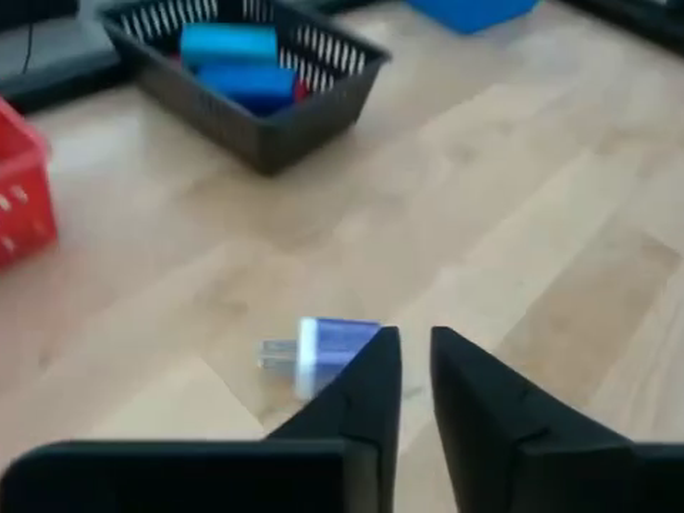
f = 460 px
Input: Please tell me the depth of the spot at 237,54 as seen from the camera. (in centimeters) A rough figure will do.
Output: 31 centimeters.
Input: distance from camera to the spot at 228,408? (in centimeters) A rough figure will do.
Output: 19 centimeters.
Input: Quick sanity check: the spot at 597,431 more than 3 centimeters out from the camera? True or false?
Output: True.
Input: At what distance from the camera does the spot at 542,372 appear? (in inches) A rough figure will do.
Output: 8 inches.
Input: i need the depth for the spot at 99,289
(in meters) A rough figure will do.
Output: 0.22 meters.
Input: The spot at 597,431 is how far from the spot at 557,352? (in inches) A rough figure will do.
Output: 7 inches.
